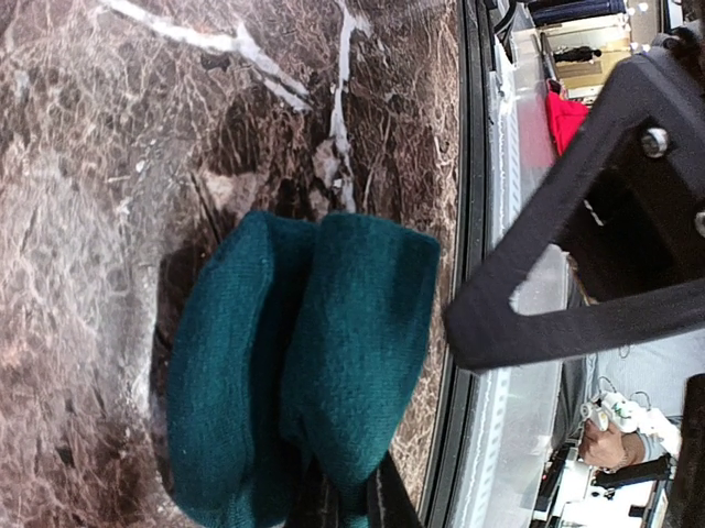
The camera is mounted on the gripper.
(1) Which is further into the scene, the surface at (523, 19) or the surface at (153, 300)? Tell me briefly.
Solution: The surface at (523, 19) sits farther back.
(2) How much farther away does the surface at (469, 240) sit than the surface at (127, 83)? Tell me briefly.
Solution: By about 139 mm.
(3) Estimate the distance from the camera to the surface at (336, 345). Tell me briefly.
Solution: Maybe 74 mm.
